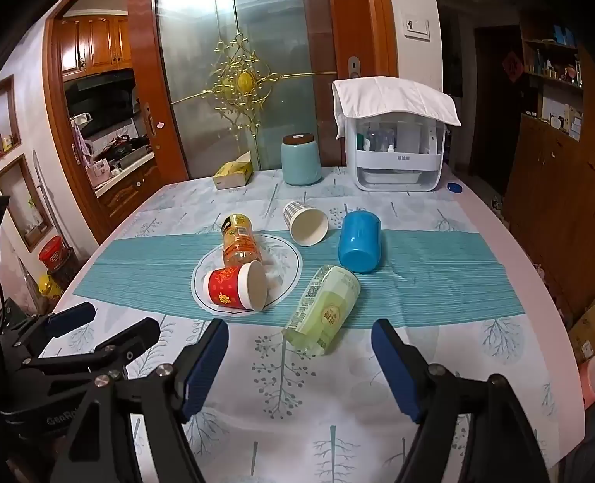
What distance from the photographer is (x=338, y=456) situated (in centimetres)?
16.3

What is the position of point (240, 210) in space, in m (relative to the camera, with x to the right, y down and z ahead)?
(-0.143, -0.080, 0.582)

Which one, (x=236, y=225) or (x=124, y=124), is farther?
(x=124, y=124)

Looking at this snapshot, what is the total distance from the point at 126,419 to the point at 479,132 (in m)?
3.52

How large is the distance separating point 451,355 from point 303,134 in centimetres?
62.6

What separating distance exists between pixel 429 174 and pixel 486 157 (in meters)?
2.87

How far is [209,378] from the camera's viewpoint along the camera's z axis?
0.08 metres

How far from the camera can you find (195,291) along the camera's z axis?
0.38 meters

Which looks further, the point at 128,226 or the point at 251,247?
the point at 128,226

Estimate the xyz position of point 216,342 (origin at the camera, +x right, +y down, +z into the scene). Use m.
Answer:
(-0.038, 0.046, 0.098)

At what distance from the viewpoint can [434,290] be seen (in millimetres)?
322

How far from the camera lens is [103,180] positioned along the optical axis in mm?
1168

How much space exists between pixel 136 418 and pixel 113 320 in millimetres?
210

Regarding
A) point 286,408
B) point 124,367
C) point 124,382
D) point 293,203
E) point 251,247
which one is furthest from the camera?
point 293,203

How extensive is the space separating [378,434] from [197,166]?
0.96 meters

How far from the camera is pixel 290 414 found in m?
0.21

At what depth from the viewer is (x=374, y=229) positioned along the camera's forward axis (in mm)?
374

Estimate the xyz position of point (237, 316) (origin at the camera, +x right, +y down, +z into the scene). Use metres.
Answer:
(-0.088, 0.109, 0.328)

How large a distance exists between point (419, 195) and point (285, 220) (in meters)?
0.38

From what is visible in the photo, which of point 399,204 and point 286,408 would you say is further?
point 399,204

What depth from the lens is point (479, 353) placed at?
0.22 meters

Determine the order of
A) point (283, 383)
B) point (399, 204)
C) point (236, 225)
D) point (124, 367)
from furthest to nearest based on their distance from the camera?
point (399, 204)
point (236, 225)
point (283, 383)
point (124, 367)

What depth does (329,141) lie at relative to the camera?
770mm
